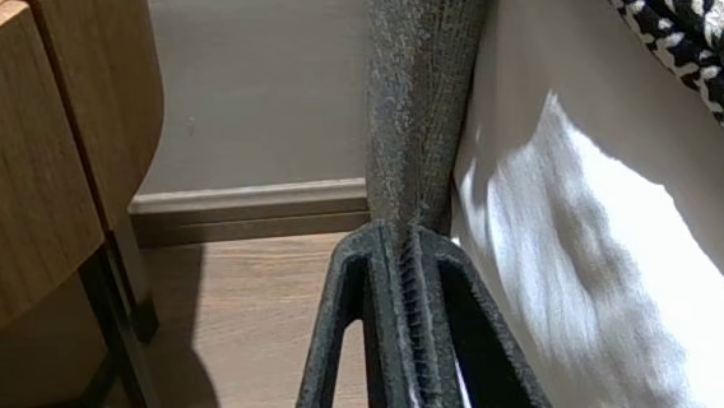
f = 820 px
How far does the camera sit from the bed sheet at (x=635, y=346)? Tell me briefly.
31.9cm.
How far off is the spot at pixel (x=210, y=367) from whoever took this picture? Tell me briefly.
Roughly 91.7cm.
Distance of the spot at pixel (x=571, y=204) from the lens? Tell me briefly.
About 36.6cm from the camera.
